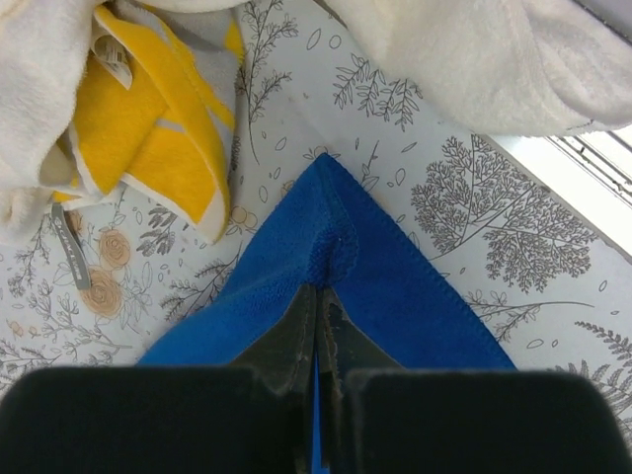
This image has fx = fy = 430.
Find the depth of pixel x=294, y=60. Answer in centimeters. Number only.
22.2
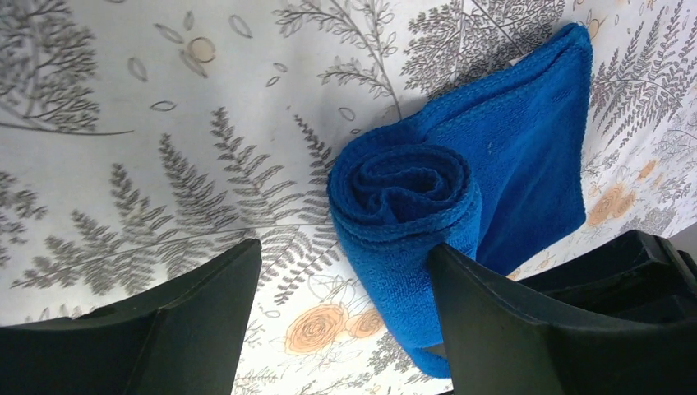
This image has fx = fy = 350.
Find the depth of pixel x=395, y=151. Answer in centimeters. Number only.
15.1
